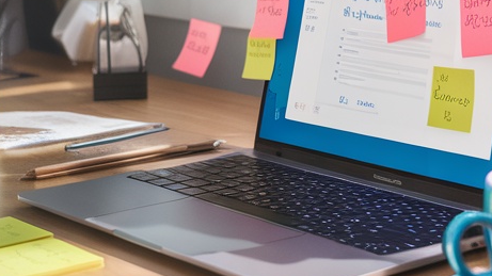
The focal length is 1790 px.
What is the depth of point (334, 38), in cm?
121.3
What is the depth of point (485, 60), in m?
1.08
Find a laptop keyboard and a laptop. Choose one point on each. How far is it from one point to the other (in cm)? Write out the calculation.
Laptop keyboard: pixel (311, 201), depth ≈ 109.6 cm
Laptop: pixel (360, 108), depth ≈ 117.1 cm
Difference across the image ≈ 6.0 cm
Depth difference = 117.1 − 109.6 = 7.5 cm
Distance = √(difference across the image² + depth difference²) = √(6.0² + 7.5²) = 9.6 cm
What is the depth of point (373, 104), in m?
1.16
